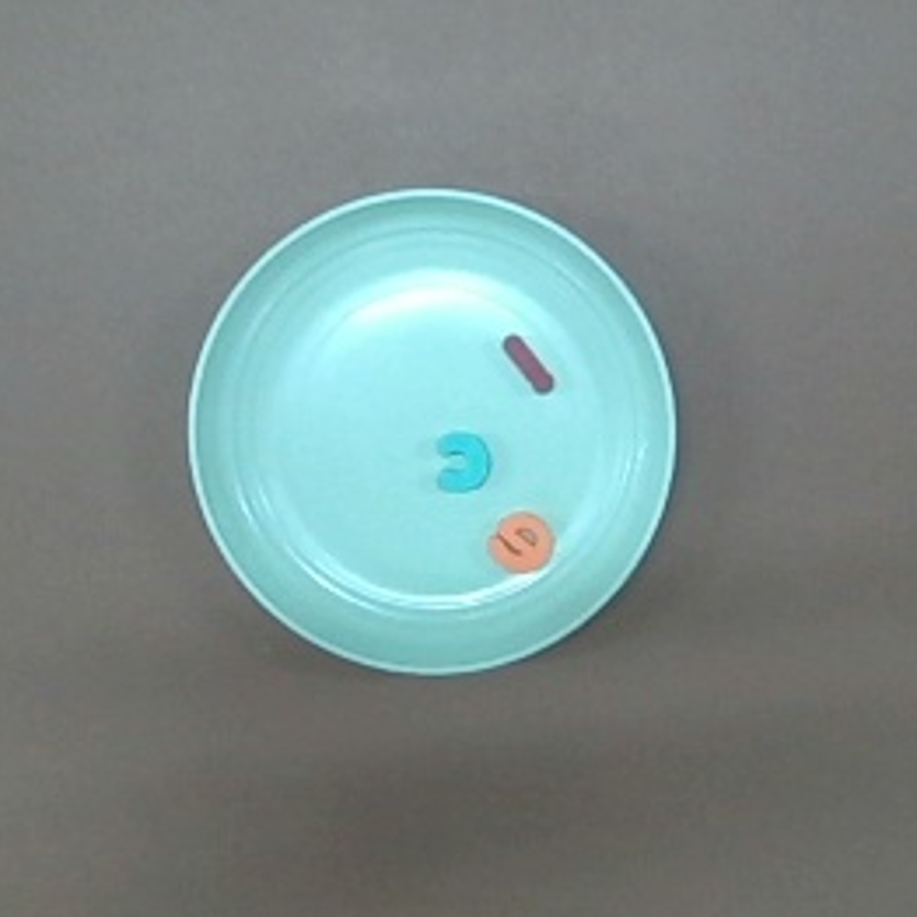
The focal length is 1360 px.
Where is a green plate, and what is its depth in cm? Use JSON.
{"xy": [432, 411], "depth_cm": 56.7}
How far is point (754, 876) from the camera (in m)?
0.60
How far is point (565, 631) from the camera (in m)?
0.56
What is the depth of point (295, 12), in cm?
55.3
